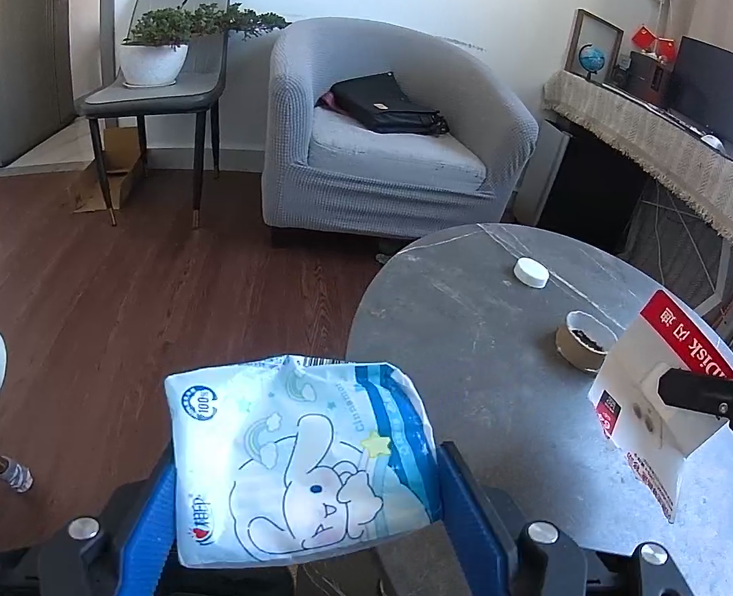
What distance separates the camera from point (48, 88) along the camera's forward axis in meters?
1.683

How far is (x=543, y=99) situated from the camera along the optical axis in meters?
1.507

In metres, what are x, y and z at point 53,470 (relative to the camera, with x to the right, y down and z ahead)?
(-0.568, 0.309, 0.563)

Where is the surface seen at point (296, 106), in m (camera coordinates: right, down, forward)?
(-0.147, -0.441, 0.885)

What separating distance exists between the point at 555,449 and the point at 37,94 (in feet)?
8.750

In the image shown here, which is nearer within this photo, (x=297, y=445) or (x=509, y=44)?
(x=297, y=445)

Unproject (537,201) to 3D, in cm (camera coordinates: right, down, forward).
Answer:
(68.9, -39.0, 155.9)

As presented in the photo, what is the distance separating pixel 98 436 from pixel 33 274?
64.9 centimetres

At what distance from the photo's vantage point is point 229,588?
1.523 ft

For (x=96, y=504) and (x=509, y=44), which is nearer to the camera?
(x=96, y=504)

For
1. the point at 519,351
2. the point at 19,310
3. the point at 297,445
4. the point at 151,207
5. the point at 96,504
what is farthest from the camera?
the point at 151,207

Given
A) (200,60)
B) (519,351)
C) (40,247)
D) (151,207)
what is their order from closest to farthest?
(519,351)
(40,247)
(200,60)
(151,207)

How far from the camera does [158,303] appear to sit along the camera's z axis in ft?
3.129

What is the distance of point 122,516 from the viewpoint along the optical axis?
0.227 feet

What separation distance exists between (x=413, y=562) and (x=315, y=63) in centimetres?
128.4

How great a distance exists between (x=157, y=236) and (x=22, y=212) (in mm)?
666

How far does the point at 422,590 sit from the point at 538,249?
340mm

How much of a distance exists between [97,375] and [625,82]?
207.9 centimetres

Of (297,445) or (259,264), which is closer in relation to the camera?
(297,445)

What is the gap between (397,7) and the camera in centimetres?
126.6

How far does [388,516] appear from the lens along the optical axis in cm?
9.9

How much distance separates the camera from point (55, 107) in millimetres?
1811

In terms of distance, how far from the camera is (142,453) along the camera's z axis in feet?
2.129
